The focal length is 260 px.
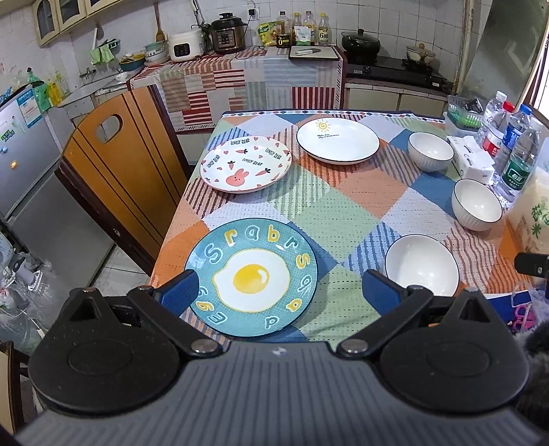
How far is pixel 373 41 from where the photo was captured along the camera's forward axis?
1.28m

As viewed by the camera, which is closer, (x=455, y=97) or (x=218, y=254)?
(x=218, y=254)

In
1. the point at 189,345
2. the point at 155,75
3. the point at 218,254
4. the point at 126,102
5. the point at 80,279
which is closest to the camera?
the point at 189,345

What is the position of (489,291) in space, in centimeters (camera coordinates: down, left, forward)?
(13.6, -36.5, 31.3)

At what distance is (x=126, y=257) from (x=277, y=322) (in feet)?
4.25

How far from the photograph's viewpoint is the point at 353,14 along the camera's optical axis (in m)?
1.30

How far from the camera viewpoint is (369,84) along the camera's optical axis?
131.0 centimetres

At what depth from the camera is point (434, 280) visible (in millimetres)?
328

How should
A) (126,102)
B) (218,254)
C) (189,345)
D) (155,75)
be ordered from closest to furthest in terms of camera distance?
1. (189,345)
2. (218,254)
3. (126,102)
4. (155,75)

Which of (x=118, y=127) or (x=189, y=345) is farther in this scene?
(x=118, y=127)

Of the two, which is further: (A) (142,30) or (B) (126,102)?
(A) (142,30)

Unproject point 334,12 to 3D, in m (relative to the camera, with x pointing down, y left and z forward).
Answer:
(-1.353, -0.384, 1.311)

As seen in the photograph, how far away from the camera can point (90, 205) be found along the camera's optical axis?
0.45m

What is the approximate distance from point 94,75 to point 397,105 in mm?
2439

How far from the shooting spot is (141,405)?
0.04 m

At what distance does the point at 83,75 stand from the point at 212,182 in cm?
226.7

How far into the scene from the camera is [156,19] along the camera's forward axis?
52.43 inches

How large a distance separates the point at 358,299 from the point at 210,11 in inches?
74.97

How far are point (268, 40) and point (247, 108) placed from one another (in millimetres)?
549

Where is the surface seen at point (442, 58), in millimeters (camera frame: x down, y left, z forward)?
(-1092, -1169, 1296)

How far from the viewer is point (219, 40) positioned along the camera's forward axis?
1330 millimetres

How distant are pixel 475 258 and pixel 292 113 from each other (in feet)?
2.11

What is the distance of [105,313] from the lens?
0.07m
